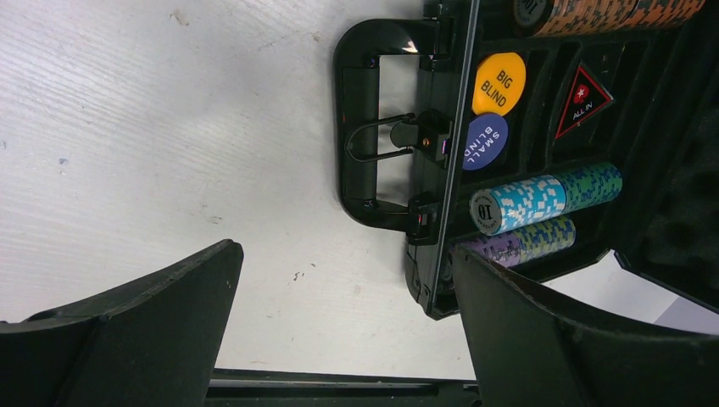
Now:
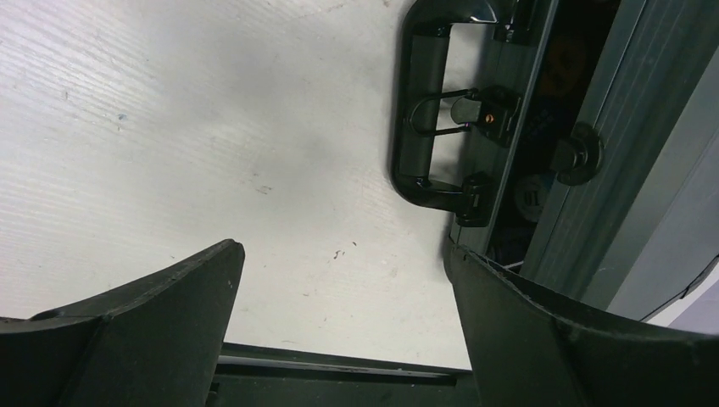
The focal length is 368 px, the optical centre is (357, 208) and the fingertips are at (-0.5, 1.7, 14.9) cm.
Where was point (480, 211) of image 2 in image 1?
[429, 229]
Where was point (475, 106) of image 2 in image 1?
[413, 130]
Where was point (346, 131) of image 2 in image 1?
[290, 159]
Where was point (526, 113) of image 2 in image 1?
[460, 135]
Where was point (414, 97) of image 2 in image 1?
[350, 126]
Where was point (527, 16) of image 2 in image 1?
[449, 46]
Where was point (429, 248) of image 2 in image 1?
[389, 265]
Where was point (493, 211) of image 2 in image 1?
[440, 229]
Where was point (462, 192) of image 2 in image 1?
[409, 213]
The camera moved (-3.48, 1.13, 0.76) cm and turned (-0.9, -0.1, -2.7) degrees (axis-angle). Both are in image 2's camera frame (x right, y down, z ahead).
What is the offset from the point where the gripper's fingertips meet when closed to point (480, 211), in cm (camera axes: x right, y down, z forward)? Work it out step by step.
Match in image 1: (429, 229)
Lens distortion: small
Without the rotation = (429, 229) rotated by (0.9, 0.1, 2.7) degrees = (429, 227)
Disparity in x = 429 − 480 = -51 px
Pixels from centre = 429 − 357 = 72 px
Depth = (focal length × move right − pixels from centre × move ahead) / disparity = (368 × (-3.48) − 72 × 0.76) / (-51) = (-1280.64 − 54.72) / (-51) = -1335.36 / (-51) = 26.2 cm
Right of the camera = (x − centre x) × depth / focal length = (480 − 357) × 26.2 / 368 = 8.8 cm
Down from the camera = (y − centre y) × depth / focal length = (211 − 208) × 26.2 / 368 = 0.2 cm
Offset = (right, down, depth) − fingertips = (8.8, 0.2, 26.2) − (-0.5, 1.7, 14.9) = (9.3, -1.5, 11.3) cm
If I closed now, would that point be between the fingertips? no
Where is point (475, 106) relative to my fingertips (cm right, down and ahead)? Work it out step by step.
Match in image 1: (413, 130)
Lens distortion: small
Without the rotation = (413, 130) rotated by (0.9, 0.1, 2.7) degrees = (418, 127)
Disparity in x = 418 − 475 = -57 px
Pixels from centre = 418 − 357 = 61 px
Depth = (focal length × move right − pixels from centre × move ahead) / disparity = (368 × (-3.48) − 61 × 0.76) / (-57) = (-1280.64 − 46.36) / (-57) = -1327 / (-57) = 23.3 cm
Right of the camera = (x − centre x) × depth / focal length = (475 − 357) × 23.3 / 368 = 7.5 cm
Down from the camera = (y − centre y) × depth / focal length = (106 − 208) × 23.3 / 368 = -6.5 cm
Offset = (right, down, depth) − fingertips = (7.5, -6.5, 23.3) − (-0.5, 1.7, 14.9) = (8.0, -8.2, 8.4) cm
If I closed now, would that point be between the fingertips? no
